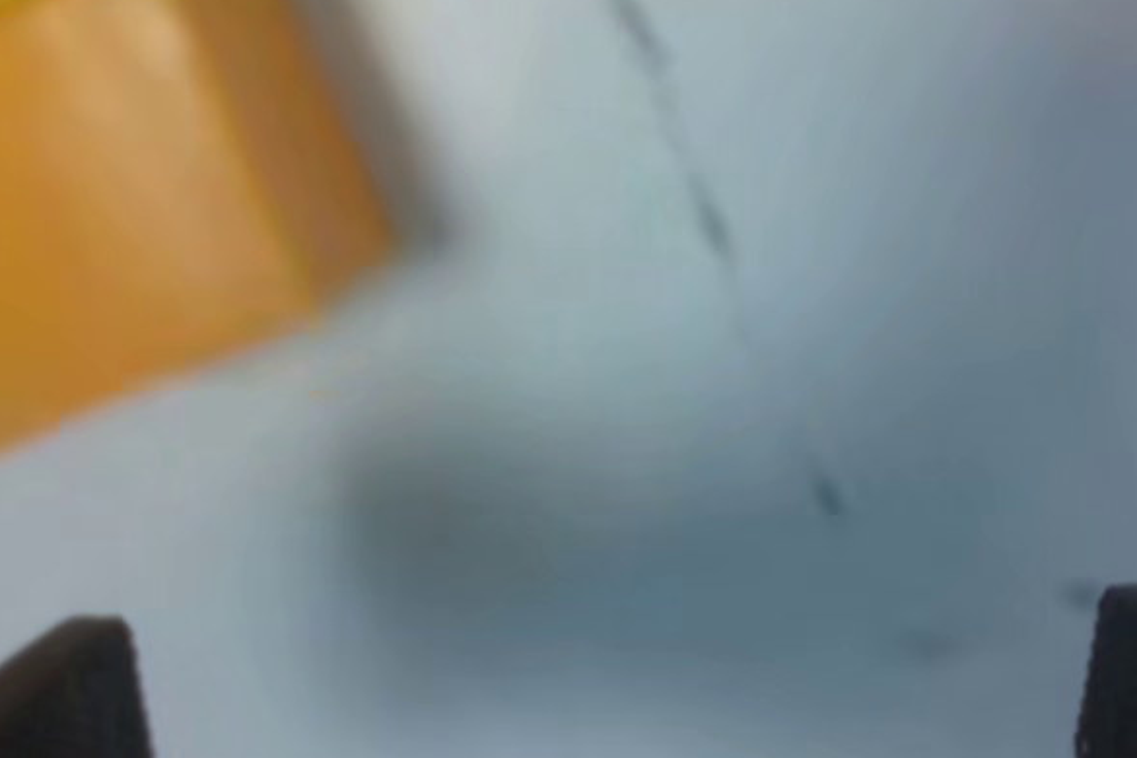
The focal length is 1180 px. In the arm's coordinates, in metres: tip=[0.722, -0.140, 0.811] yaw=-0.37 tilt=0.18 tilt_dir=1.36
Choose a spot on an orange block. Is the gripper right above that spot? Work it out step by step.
Orange block: at (158, 199)
Going straight down, the gripper lands at: (579, 517)
Gap right in the picture ≈ -0.046 m
Gap up in the picture ≈ 0.044 m
Picture right, in the arm's axes = (cos(yaw), sin(yaw)) = (cos(-0.37), sin(-0.37)) = (0.932, -0.362)
Picture up, in the arm's axes = (-sin(yaw), cos(yaw)) = (0.362, 0.932)
Move = gap right × picture right + gap up × picture up = -0.046 × (0.932, -0.362) + 0.044 × (0.362, 0.932) = (-0.027, 0.058) m
New position = tip + move = (0.722, -0.140) + (-0.027, 0.058) = (0.695, -0.082) m
Distance to move = √((-0.027)² + 0.058²) = 0.064 m
Lined up (within 0.02 m)? 0.064 ≥ 0.02, so no
